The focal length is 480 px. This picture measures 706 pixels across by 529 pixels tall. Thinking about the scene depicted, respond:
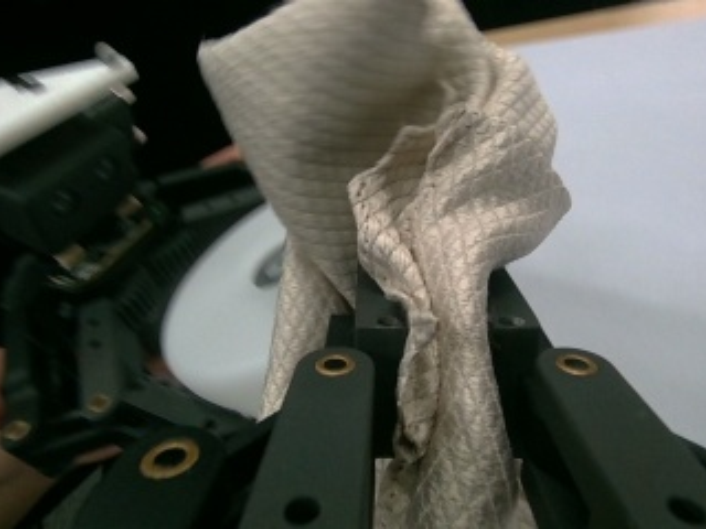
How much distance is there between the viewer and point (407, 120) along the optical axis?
0.093 metres

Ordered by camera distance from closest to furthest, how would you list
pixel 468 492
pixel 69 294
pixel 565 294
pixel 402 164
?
pixel 468 492, pixel 402 164, pixel 69 294, pixel 565 294

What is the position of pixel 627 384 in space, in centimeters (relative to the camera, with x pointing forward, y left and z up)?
(6.4, -3.9, -1.7)

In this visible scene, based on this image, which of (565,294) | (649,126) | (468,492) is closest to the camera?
(468,492)

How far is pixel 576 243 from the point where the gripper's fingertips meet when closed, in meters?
0.175

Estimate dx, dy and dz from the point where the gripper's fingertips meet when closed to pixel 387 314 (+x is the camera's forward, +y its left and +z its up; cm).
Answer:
(-2.9, 1.1, -0.2)

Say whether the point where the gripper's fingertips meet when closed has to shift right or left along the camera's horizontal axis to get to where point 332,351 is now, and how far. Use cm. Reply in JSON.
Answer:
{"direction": "left", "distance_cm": 2.0}

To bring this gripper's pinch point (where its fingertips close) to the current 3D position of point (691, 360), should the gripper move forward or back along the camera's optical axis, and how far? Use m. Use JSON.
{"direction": "forward", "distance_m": 0.066}

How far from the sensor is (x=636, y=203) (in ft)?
0.812

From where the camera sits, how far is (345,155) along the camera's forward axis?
0.309ft

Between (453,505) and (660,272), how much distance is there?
0.627ft

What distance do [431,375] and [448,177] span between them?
0.036 m

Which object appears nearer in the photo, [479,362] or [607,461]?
[607,461]

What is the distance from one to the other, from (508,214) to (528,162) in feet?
0.036

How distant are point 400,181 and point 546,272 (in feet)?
0.602

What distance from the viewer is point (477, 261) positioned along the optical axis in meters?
0.084

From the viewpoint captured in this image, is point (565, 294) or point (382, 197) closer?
point (382, 197)

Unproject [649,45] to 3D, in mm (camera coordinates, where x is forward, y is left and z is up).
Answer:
(359, -234, 173)

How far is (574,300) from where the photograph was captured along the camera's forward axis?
0.226 m

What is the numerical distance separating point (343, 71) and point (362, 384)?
0.054 meters

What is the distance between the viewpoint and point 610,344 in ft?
0.657

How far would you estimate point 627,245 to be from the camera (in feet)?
0.759

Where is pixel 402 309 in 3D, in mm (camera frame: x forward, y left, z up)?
(83, -9, -8)

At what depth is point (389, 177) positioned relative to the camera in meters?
0.092

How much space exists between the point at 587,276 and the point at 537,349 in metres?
0.177

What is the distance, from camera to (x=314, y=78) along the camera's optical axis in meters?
0.086
